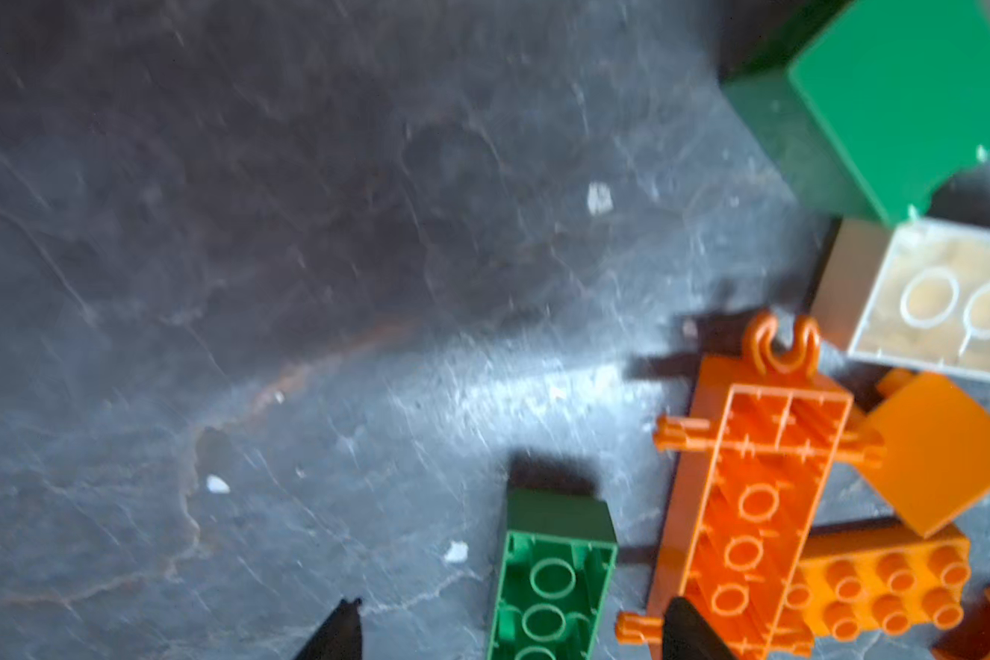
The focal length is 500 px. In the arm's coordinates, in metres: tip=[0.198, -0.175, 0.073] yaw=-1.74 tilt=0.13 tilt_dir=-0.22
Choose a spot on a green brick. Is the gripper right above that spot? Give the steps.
Green brick: pixel (560, 548)
Spot straight below the gripper: (511, 442)
Offset right in the picture: about 0.014 m
Offset up in the picture: about -0.023 m
Picture right, in the arm's axes = (cos(yaw), sin(yaw)) = (cos(-1.74), sin(-1.74)) = (-0.168, -0.986)
Picture up, in the arm's axes = (-sin(yaw), cos(yaw)) = (0.986, -0.168)
Move = offset right * picture right + offset up * picture up = 0.014 * (-0.168, -0.986) + (-0.023) * (0.986, -0.168) = (-0.025, -0.010) m
Goal = tip + move = (0.198, -0.175) + (-0.025, -0.010) = (0.173, -0.185) m
Distance to move = sqrt((-0.025)^2 + (-0.010)^2) = 0.027 m
Lined up (within 0.02 m)? 0.027 >= 0.02, so no
